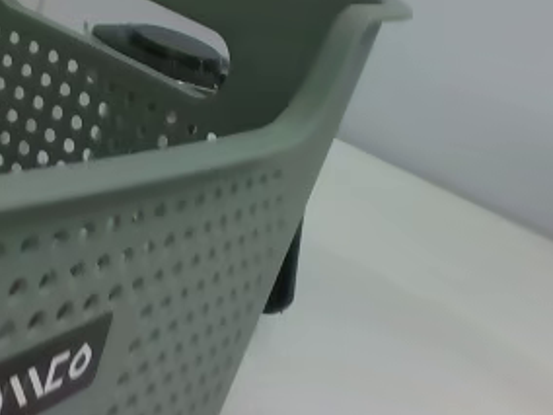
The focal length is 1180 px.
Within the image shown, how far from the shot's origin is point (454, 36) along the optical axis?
93.9cm

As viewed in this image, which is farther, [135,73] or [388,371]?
[388,371]

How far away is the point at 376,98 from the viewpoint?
3.203 ft

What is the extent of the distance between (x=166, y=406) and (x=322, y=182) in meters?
0.52

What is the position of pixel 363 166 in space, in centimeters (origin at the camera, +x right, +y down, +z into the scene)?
(6.8, -3.2, 93.9)

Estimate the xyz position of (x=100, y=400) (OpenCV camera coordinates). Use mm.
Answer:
(-45, 49, 304)

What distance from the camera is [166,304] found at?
0.31 meters

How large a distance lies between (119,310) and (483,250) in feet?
1.90

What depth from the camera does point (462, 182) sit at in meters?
0.96

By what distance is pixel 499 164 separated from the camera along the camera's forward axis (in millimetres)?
943

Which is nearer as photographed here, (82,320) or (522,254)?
(82,320)

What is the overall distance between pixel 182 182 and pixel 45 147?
0.20 metres

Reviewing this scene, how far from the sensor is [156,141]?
1.480 ft

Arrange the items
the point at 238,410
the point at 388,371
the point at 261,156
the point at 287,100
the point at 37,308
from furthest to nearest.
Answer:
1. the point at 388,371
2. the point at 238,410
3. the point at 287,100
4. the point at 261,156
5. the point at 37,308

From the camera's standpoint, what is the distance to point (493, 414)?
0.59 meters

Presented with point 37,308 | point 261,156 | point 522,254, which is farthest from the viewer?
point 522,254

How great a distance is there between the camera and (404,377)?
0.60 metres

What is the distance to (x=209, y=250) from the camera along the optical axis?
0.33 metres

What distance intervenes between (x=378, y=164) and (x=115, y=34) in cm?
44.8

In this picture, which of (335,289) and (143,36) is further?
(335,289)

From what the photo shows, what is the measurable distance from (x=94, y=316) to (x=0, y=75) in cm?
22.3

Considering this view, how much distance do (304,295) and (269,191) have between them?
305mm

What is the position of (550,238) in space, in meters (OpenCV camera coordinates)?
(0.207, 0.023, 0.928)
